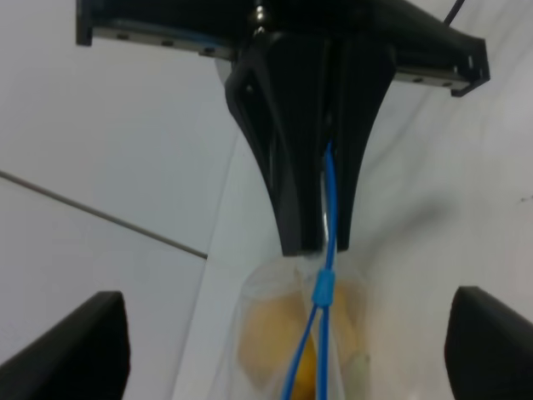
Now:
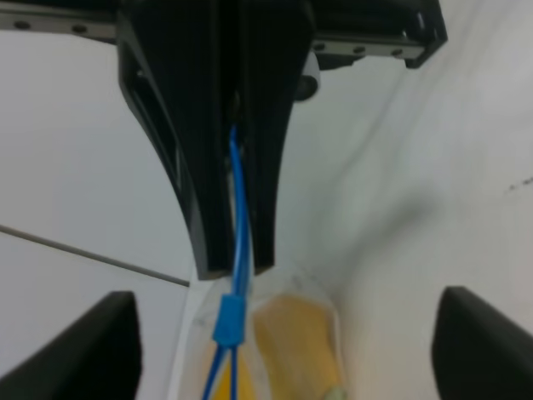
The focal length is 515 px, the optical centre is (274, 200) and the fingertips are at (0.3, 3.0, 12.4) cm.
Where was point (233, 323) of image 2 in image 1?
[327, 289]
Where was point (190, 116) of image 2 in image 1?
[298, 130]
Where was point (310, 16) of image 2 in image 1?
[393, 58]
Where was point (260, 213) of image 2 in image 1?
[341, 209]
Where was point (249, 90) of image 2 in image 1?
[342, 112]
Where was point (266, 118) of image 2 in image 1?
[353, 136]
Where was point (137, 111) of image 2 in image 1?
[240, 118]
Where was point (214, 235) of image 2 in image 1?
[307, 223]
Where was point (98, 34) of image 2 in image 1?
[220, 54]
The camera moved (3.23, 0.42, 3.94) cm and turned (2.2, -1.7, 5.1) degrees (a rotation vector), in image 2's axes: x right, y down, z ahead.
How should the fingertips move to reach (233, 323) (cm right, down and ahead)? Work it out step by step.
Same point in image 1: (327, 289)
Lens distortion: small
With the camera's turn undone = (327, 289) rotated by (-2.2, 1.7, -5.1) degrees = (352, 304)
Parallax in x = 352 - 233 = 119 px
Pixels from centre = 352 - 274 = 78 px
Depth = (focal length * move right - pixels from centre * move ahead) / parallax = (515 * 3.23 - 78 * 3.94) / 119 = (1663.45 - 307.32) / 119 = 1356.13 / 119 = 11.4 cm
Right of the camera = (x - centre x) * depth / focal length = (233 - 274) * 11.4 / 515 = -0.9 cm
Down from the camera = (y - centre y) * depth / focal length = (323 - 200) * 11.4 / 515 = 2.7 cm
From the fingertips = (right, down, depth) - fingertips = (-0.9, 2.7, 11.4) - (0.3, 3.0, 12.4) = (-1.2, -0.3, -1.0) cm
Is that point where the fingertips would close? yes
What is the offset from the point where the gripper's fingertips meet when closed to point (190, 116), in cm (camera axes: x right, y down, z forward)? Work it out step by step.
Same point in image 1: (298, 130)
Lens distortion: small
With the camera's turn undone = (298, 130) rotated by (-2.2, 1.7, -5.1) degrees = (308, 147)
Parallax in x = 308 - 190 = 118 px
Pixels from centre = 308 - 274 = 34 px
Depth = (focal length * move right - pixels from centre * move ahead) / parallax = (515 * 3.23 - 34 * 3.94) / 118 = (1663.45 - 133.96) / 118 = 1529.49 / 118 = 13.0 cm
Right of the camera = (x - centre x) * depth / focal length = (190 - 274) * 13.0 / 515 = -2.1 cm
Down from the camera = (y - centre y) * depth / focal length = (116 - 200) * 13.0 / 515 = -2.1 cm
From the fingertips = (right, down, depth) - fingertips = (-2.1, -2.1, 13.0) - (0.3, 3.0, 12.4) = (-2.4, -5.1, 0.6) cm
Is that point where the fingertips would close? no
